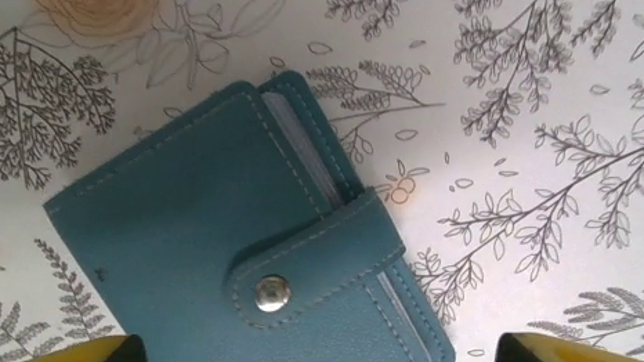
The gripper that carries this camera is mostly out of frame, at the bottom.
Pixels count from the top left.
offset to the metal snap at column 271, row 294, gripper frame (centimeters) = left: 1.2, down: 2.2 and forward: 4.4
